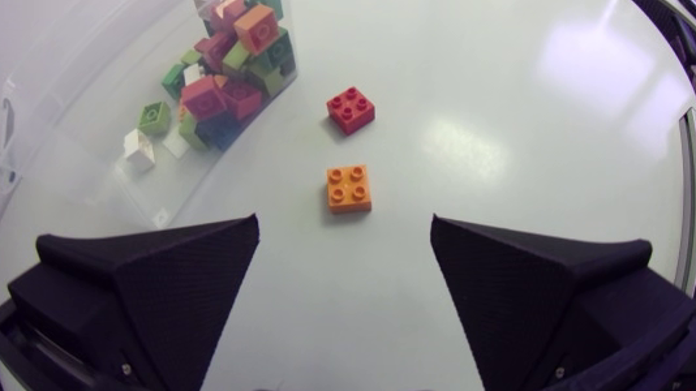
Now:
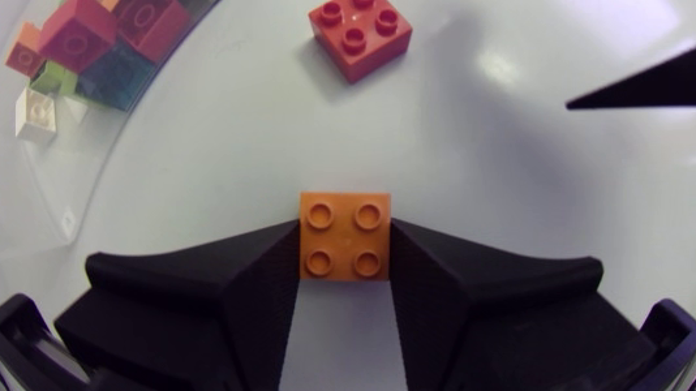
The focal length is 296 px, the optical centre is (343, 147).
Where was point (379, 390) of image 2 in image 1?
[374, 301]
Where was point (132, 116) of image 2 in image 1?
[223, 155]
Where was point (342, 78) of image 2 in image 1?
[342, 133]
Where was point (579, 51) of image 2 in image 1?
[479, 103]
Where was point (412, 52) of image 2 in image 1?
[379, 120]
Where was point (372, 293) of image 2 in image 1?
[363, 233]
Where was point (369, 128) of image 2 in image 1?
[357, 154]
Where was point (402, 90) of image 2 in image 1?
[372, 137]
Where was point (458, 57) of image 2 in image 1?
[401, 119]
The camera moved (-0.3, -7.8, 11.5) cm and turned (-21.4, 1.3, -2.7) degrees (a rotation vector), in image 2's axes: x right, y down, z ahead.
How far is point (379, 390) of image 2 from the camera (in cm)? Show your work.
Same point in image 1: (374, 301)
Lens distortion: too large to triangulate
Estimated depth ≈ 10.1 cm
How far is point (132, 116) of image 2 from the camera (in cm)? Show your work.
Same point in image 1: (223, 155)
Lens distortion: too large to triangulate
Estimated depth ≈ 13.2 cm
